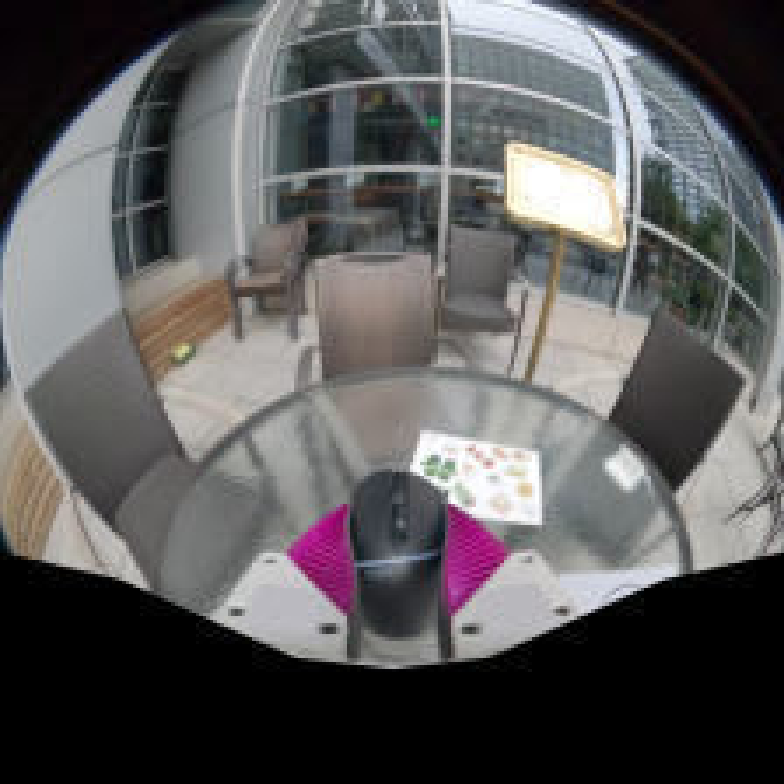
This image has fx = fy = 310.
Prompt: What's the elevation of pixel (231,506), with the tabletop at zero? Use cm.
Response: 0.0

